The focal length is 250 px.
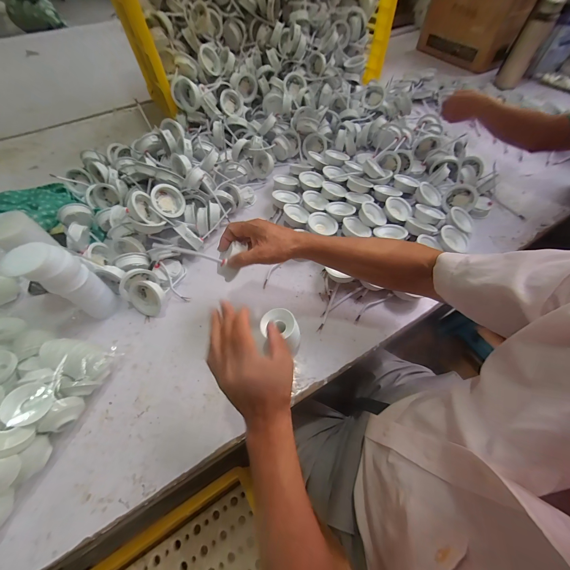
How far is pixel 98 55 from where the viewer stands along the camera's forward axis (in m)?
1.184

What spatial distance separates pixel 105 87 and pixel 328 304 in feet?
4.627

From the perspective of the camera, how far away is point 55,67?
47.85 inches

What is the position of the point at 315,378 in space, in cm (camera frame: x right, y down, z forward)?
(5.2, 16.3, 43.9)

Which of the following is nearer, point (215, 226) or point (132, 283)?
point (132, 283)

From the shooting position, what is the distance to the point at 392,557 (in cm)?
24.8

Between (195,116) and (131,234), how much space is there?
390 mm

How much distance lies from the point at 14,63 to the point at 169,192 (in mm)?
1555

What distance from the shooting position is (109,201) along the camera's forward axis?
66.1 centimetres

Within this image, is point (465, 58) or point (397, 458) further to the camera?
point (465, 58)

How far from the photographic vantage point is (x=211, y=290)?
0.530m

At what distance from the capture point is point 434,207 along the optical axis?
62.4 centimetres

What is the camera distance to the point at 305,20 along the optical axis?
2.539ft

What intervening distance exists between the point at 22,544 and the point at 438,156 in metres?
1.071

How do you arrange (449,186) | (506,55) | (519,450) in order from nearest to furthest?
(519,450) → (449,186) → (506,55)

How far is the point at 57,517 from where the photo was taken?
14.01 inches

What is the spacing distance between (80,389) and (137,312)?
0.157 meters

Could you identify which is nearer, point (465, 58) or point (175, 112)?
point (175, 112)

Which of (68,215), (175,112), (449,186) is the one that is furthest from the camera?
(175,112)

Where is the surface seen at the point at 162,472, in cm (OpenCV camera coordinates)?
(-18.2, 27.9, 37.7)

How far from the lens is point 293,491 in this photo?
0.255 metres

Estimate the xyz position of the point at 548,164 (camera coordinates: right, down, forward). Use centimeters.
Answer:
(75.5, -34.4, 72.6)

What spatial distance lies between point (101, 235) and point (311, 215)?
1.683ft
